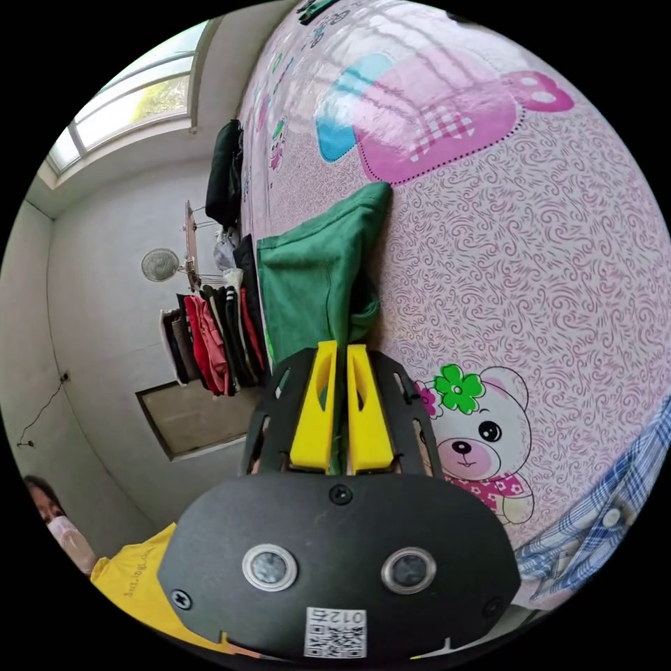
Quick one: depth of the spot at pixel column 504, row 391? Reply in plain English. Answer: 9.5 cm.
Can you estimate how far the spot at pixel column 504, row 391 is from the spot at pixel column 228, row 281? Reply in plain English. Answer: approx 88.6 cm
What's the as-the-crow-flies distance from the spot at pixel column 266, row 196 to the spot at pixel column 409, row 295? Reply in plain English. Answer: Estimated: 48.3 cm.
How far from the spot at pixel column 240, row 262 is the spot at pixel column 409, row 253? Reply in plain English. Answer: Close to 80.6 cm.
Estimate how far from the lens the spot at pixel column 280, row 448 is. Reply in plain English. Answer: Around 6.2 cm.
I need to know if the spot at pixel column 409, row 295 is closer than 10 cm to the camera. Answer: no
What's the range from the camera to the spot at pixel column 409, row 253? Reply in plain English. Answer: 13.8 cm or so.
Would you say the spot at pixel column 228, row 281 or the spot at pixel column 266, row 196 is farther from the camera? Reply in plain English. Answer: Farther: the spot at pixel column 228, row 281
